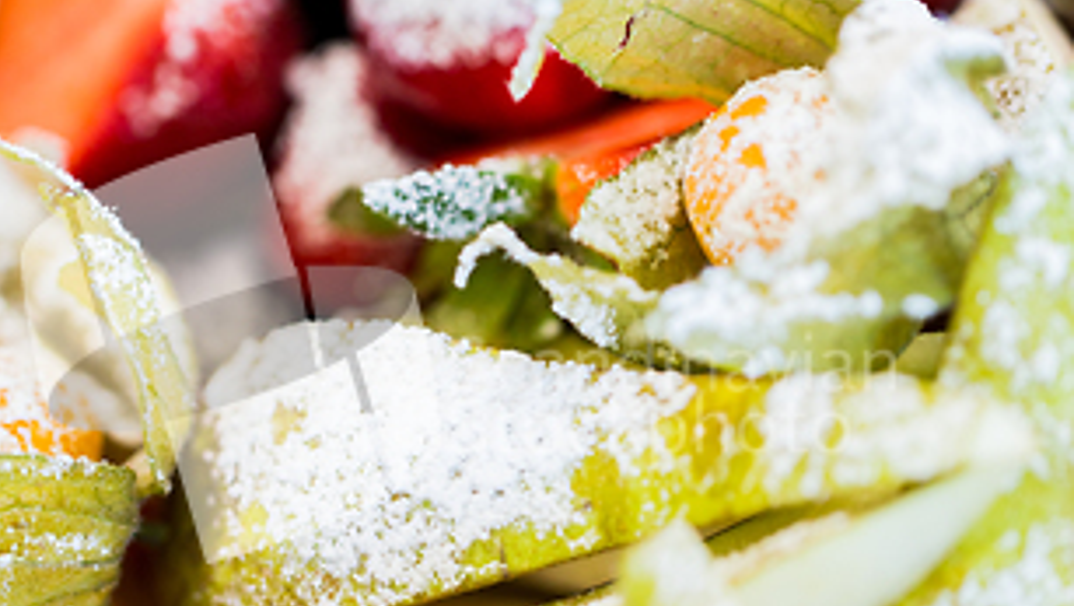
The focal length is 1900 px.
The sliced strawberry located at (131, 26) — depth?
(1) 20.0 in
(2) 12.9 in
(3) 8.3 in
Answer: (3)
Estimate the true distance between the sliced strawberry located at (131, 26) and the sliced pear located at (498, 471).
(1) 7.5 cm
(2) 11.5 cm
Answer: (1)
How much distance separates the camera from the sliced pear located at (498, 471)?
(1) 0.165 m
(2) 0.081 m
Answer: (1)
